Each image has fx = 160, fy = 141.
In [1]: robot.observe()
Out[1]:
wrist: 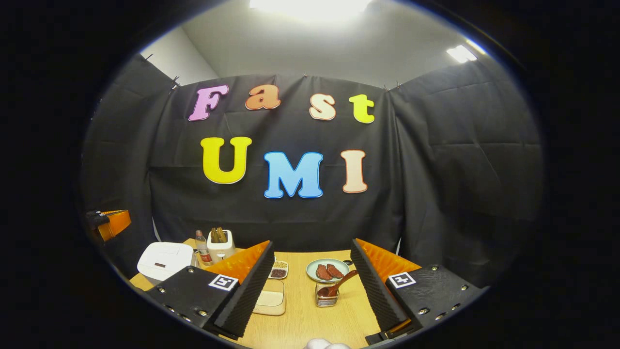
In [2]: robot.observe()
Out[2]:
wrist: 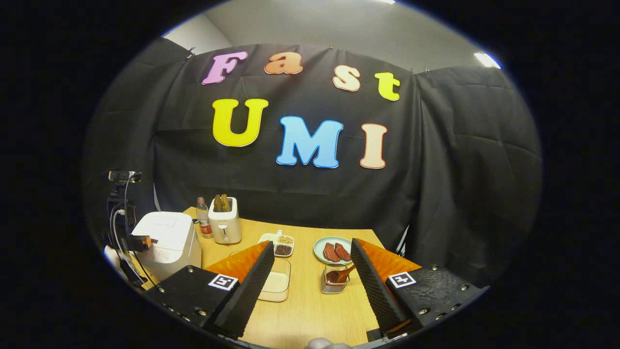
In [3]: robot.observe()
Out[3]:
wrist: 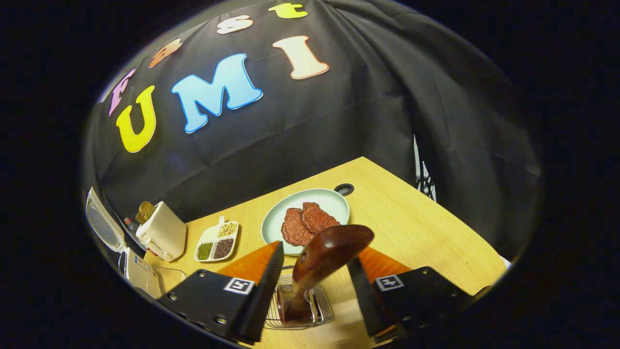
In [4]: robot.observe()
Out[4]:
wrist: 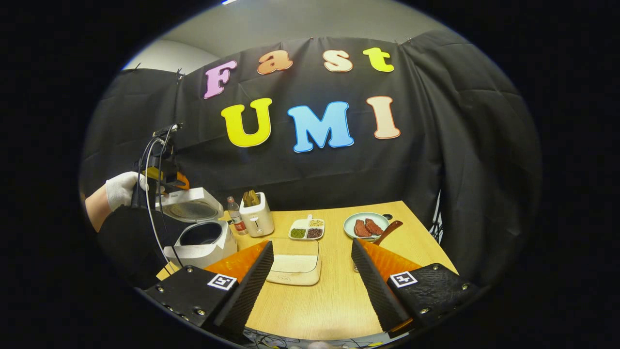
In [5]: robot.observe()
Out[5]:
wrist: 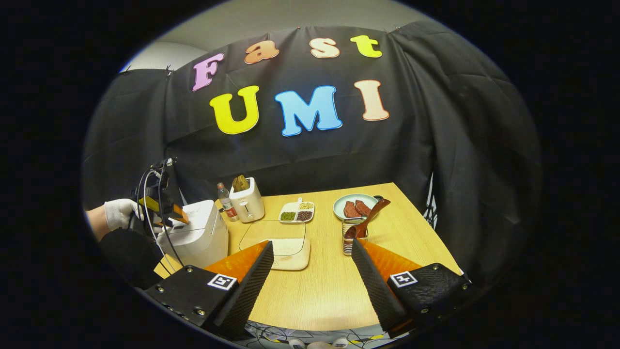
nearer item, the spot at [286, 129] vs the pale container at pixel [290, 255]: the pale container at pixel [290, 255]
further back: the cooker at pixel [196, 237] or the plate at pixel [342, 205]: the plate
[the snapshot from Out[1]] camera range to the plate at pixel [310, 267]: 61.9 cm
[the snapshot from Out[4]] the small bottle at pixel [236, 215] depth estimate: 62.2 cm
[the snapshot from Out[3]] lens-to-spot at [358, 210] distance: 31.3 cm
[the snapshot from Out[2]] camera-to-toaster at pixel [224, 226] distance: 50.1 cm
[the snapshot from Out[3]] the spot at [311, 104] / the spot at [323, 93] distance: 7.0 cm
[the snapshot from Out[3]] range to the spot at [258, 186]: 60.3 cm
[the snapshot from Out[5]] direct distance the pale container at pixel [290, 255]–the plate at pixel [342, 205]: 33.7 cm
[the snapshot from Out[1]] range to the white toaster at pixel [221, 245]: 52.1 cm
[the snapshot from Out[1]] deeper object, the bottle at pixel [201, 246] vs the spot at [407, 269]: the bottle at pixel [201, 246]
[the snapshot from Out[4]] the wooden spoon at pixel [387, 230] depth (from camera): 37.1 cm
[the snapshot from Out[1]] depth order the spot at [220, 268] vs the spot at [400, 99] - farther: the spot at [400, 99]
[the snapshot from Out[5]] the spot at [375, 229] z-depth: 50.1 cm
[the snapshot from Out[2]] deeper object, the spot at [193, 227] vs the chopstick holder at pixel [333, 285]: the spot at [193, 227]
